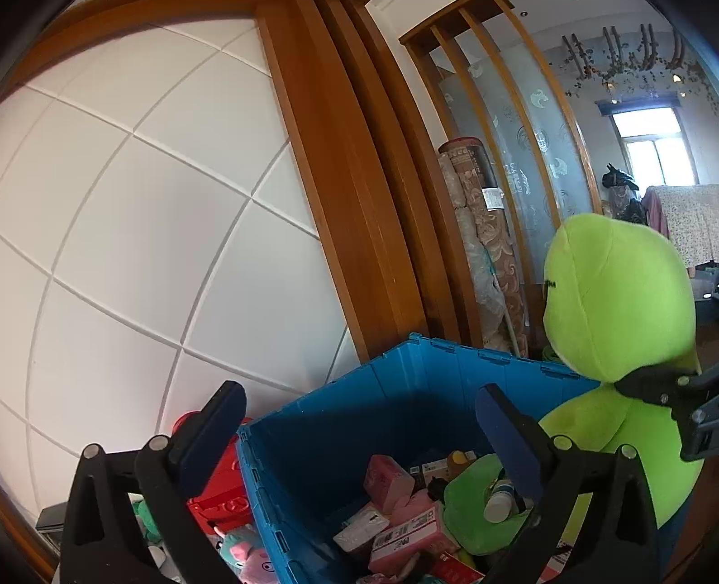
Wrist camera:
The estimated depth of the white quilted wall panel at 134,224 from the camera is 19in.
The estimated depth of the blue storage bin at 405,373 from the camera is 22in.
The estimated depth of the red bag at 215,491 from the camera is 16in.
The estimated depth of point 233,322 from the camera is 25in.
The estimated depth of point 253,374 from the camera is 26in.
The estimated depth of point 305,200 from the camera is 30in.
In terms of distance to the camera, between point 353,316 and point 197,353 the larger belongs to point 353,316.
Seen from the camera, point 438,125 lies at a depth of 46in.
